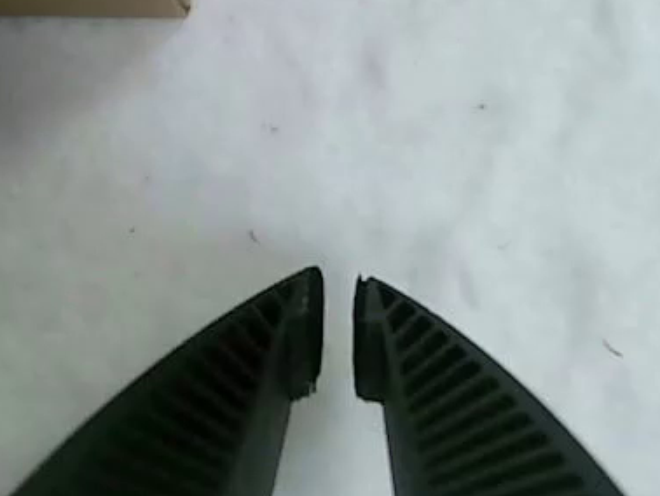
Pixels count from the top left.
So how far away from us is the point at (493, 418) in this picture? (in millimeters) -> 100 mm
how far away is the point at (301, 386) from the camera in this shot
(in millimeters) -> 124 mm
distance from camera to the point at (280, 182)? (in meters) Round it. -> 0.15 m
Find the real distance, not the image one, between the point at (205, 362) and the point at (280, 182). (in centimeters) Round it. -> 4 cm
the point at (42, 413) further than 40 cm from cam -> no
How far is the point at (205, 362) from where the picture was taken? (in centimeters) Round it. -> 11 cm
